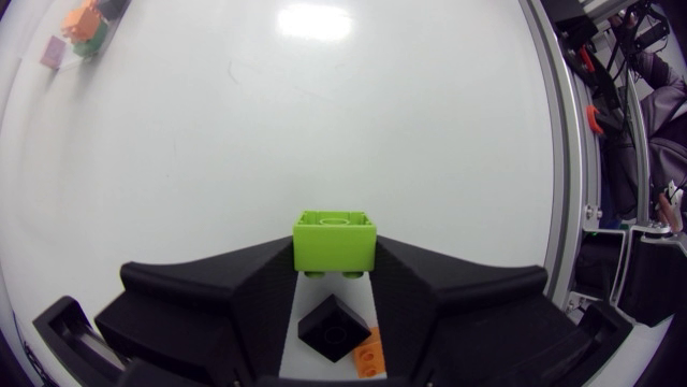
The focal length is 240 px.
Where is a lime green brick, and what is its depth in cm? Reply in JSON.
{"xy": [335, 234], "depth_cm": 9.3}
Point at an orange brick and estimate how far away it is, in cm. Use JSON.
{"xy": [368, 355], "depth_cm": 12.6}
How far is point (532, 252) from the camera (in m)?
0.170
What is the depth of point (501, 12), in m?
0.192
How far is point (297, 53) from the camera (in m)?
0.154
